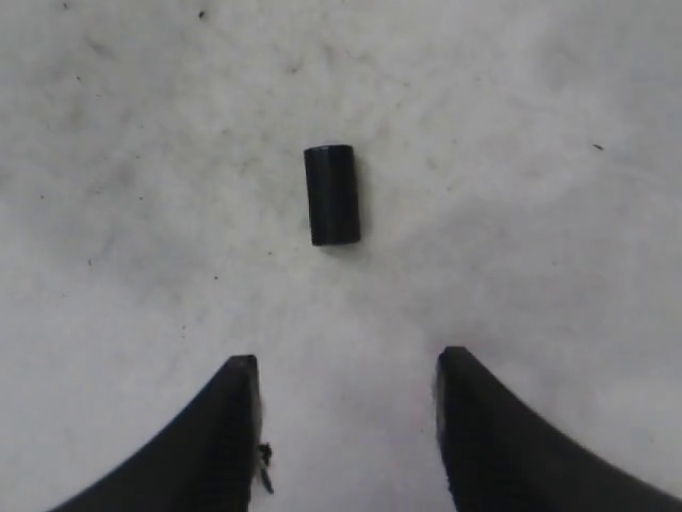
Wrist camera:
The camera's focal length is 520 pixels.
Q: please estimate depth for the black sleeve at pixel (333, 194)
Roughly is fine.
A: 19 cm.
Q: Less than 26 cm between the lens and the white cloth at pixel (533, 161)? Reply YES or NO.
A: YES.
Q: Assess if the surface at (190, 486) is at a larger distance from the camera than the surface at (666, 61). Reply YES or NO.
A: NO.
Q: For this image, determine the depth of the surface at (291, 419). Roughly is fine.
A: 20 cm.
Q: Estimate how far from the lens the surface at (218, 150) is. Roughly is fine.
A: 20 cm.
